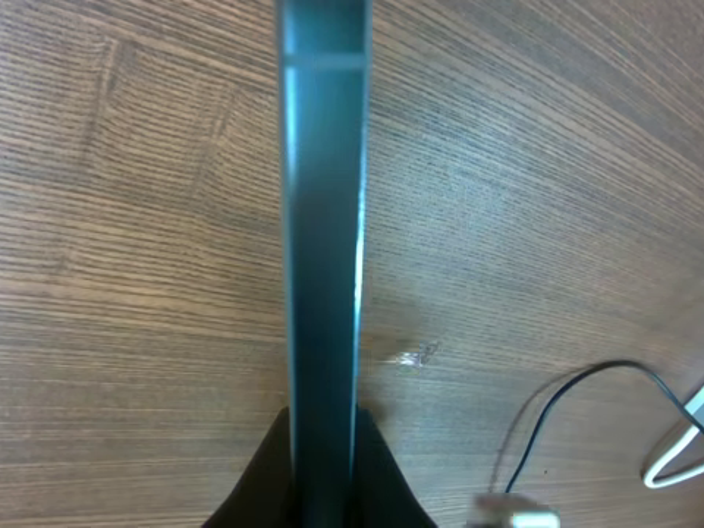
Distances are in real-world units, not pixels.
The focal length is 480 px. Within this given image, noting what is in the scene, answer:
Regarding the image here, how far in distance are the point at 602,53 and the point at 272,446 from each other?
0.717 feet

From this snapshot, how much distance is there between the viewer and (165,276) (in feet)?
0.60

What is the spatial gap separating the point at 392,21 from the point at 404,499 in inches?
6.20

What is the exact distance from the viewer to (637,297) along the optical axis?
326mm

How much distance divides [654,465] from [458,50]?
0.51 metres

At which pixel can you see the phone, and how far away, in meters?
(324, 220), 0.052 meters

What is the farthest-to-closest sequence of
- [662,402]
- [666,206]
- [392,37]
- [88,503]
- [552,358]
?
[662,402]
[552,358]
[666,206]
[88,503]
[392,37]

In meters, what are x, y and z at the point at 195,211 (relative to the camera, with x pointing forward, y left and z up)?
(0.174, 0.058, 0.019)

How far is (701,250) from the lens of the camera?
0.33 m

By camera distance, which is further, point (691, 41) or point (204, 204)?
point (691, 41)

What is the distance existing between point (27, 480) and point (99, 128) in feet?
0.55

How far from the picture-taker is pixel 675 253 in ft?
1.04

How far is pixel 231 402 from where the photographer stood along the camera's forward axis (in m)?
0.23

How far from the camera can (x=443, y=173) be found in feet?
0.69

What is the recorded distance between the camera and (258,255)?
195 mm

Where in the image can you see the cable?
(566,387)

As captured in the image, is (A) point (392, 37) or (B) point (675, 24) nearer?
(A) point (392, 37)

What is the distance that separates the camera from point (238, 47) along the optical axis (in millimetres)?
152

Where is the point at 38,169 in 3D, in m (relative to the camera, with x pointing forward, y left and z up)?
(0.146, 0.100, 0.030)
